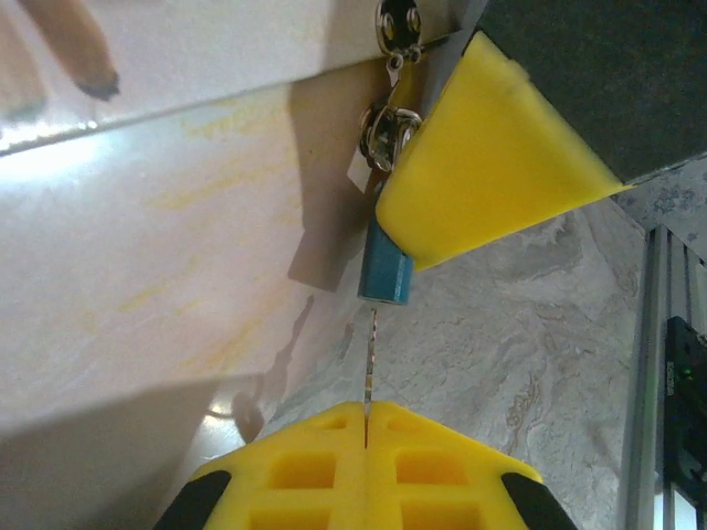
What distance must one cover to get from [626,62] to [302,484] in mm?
80

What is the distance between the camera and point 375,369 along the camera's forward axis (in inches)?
9.48

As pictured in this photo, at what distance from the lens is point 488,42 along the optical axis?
0.06 meters

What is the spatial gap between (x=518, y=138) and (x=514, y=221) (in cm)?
1.4

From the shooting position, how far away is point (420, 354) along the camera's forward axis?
26.2cm

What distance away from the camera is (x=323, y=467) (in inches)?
2.82

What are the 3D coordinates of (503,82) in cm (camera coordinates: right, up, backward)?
(2.2, 2.7, -6.3)

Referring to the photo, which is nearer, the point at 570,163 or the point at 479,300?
the point at 570,163

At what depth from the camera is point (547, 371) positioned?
0.31 meters

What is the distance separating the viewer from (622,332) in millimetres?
395

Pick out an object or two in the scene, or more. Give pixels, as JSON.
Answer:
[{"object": "key", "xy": [370, 351]}, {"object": "teal-blue padlock", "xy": [387, 273]}]

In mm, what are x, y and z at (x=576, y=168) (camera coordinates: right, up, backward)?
(33, 14, -64)

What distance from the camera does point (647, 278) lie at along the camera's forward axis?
1.610 feet

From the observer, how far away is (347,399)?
0.22 metres

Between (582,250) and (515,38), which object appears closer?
(515,38)

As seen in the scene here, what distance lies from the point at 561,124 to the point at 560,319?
0.34m

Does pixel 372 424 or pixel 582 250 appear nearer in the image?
pixel 372 424

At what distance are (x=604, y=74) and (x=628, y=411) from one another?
1.172ft
